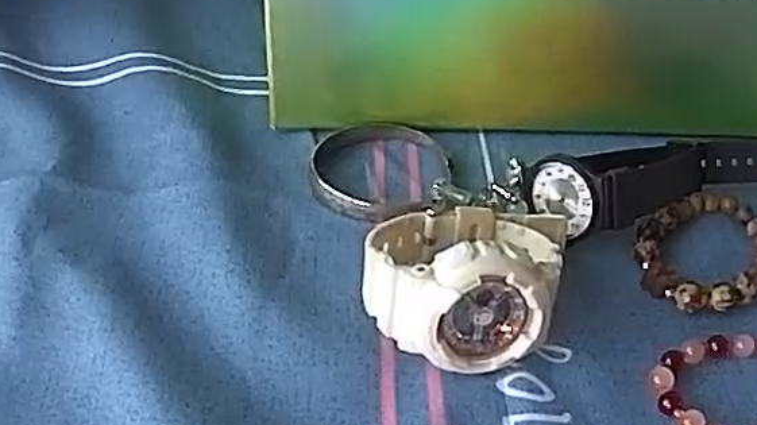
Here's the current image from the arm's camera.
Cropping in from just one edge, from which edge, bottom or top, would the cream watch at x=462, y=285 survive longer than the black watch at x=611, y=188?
Top
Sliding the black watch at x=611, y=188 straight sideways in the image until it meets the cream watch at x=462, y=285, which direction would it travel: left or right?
Left
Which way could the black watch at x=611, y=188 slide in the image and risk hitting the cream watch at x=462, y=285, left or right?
Left
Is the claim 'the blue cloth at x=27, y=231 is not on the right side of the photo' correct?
Yes
